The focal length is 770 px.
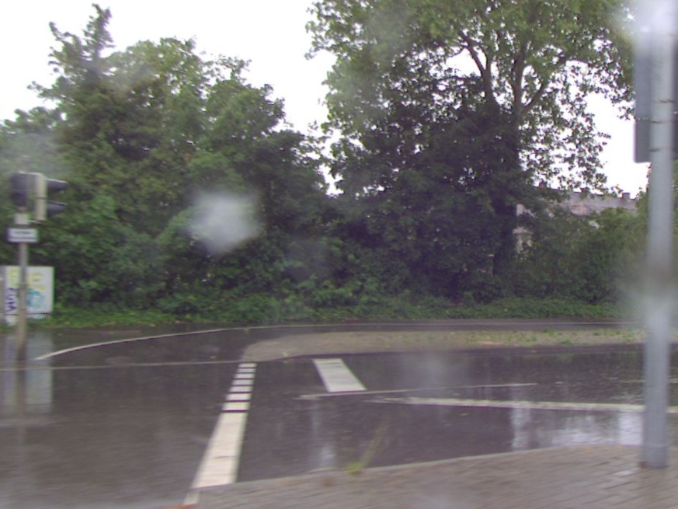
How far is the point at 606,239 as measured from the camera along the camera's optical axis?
2460cm

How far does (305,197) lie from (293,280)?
292cm

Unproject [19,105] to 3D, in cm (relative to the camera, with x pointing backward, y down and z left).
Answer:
(-2275, -401, 885)

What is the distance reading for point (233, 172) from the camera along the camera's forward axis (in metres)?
21.1

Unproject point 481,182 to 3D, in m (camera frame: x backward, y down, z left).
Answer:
(-23.73, -2.16, -4.45)

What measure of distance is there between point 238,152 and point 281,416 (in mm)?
7240

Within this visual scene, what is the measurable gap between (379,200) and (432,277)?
2.98m

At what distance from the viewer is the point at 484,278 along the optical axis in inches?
950

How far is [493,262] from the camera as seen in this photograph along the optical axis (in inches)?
954

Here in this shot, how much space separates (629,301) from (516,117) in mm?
7384

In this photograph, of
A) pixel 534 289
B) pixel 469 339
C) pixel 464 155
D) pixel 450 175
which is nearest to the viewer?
pixel 469 339

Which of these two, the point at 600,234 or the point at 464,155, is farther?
the point at 600,234

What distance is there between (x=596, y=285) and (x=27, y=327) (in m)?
16.6

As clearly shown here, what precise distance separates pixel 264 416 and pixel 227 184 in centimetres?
611

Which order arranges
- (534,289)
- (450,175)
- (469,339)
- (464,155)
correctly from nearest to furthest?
1. (469,339)
2. (464,155)
3. (534,289)
4. (450,175)

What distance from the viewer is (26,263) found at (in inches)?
755

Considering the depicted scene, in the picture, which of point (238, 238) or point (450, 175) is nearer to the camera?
point (238, 238)

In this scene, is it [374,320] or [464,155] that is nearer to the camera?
[374,320]

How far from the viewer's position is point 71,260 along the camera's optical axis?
19.6 metres

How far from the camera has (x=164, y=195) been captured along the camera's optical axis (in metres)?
25.8

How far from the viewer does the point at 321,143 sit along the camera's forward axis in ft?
85.6

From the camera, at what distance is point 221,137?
870 inches

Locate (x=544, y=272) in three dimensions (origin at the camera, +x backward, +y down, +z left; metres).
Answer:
(-24.38, 0.56, -6.65)
